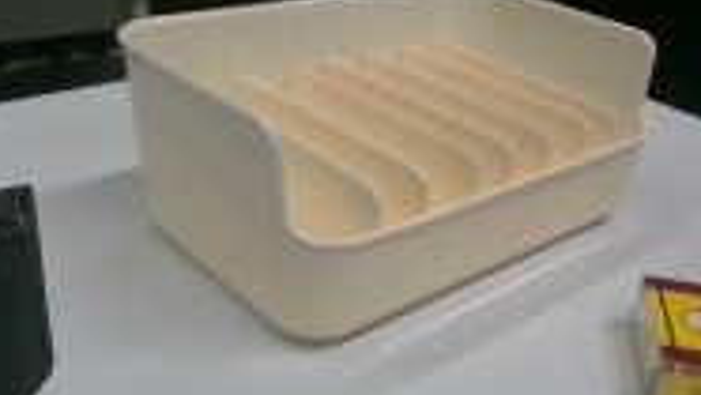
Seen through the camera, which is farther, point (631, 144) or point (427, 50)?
point (427, 50)

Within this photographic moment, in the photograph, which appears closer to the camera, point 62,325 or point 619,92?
point 62,325

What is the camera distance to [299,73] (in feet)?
1.31

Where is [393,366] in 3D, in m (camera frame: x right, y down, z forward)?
(0.016, 0.063, 0.305)

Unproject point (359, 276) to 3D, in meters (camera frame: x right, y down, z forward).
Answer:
(0.004, 0.029, 0.296)

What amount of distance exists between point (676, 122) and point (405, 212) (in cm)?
33.4

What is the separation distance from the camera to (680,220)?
432 millimetres

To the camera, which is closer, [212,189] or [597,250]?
[212,189]

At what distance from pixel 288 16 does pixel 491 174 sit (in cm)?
13.2

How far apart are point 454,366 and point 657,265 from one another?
139 mm

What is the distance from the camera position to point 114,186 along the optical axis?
1.355 feet

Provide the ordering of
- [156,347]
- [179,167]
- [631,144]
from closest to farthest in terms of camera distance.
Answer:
[156,347] < [179,167] < [631,144]

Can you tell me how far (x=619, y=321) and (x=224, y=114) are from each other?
0.19 metres

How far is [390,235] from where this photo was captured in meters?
0.29

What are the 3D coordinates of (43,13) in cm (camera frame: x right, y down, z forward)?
(-67.7, -40.8, 181.0)

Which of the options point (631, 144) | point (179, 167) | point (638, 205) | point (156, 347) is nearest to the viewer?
point (156, 347)

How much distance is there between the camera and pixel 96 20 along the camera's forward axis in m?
1.89

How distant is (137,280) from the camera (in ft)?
1.12

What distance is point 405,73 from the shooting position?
1.345 feet

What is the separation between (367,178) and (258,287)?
61mm

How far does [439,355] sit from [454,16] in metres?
0.23

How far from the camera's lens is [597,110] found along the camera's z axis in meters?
0.39

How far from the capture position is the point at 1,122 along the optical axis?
18.66 inches
